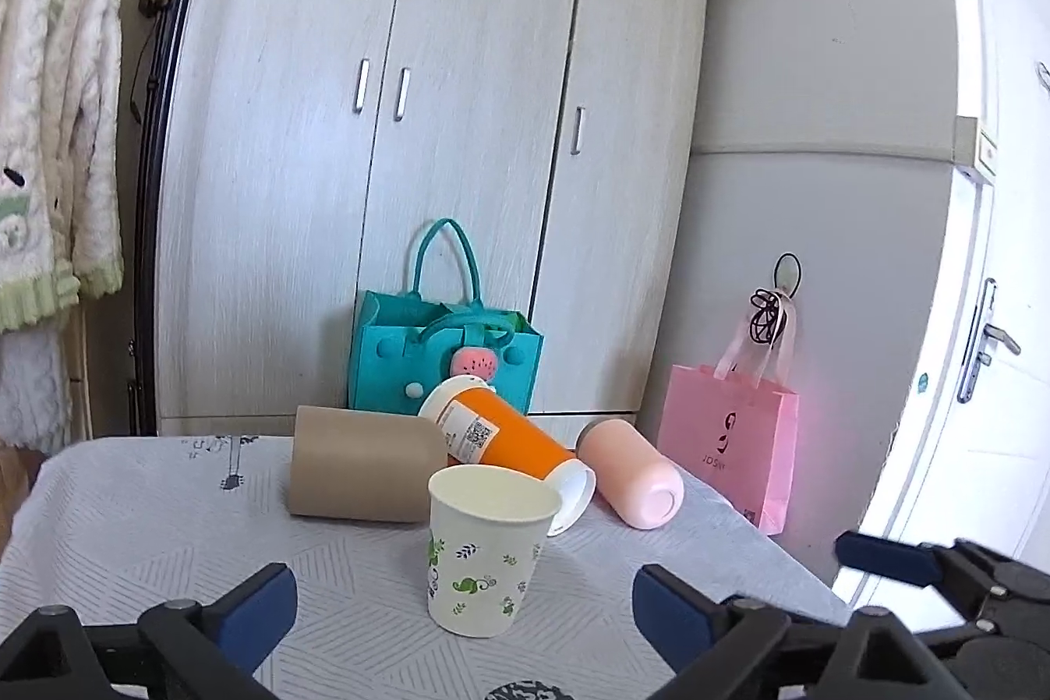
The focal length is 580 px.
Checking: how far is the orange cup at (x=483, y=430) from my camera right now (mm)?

439 mm

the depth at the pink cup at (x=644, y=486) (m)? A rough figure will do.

0.44 m

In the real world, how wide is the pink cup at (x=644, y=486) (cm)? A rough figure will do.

6 cm

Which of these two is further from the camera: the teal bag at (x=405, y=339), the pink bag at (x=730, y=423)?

the pink bag

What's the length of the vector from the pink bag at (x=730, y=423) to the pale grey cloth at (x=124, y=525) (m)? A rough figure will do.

0.97 m

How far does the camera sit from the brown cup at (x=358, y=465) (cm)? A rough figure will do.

37 cm

